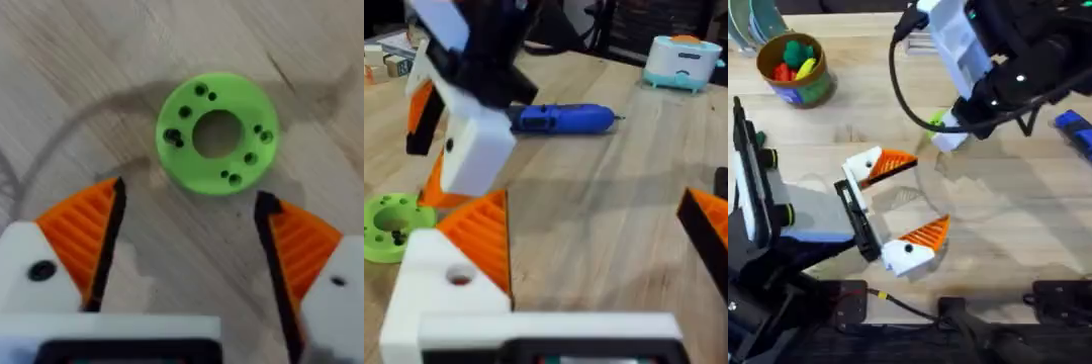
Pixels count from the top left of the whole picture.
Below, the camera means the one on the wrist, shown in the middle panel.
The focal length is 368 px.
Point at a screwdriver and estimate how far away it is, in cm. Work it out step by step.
Location: (560, 119)
Edge pixels: (564, 104), (564, 134)
Size in the image = 134 - 104 = 30 px
Physical size ≈ 4.5 cm
Distance from the camera = focal length × physical size / size in the image = 368 × 4.5 / 30 = 55.2 cm
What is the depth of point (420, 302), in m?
0.122
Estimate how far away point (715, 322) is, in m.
0.334
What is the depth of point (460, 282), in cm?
14.0
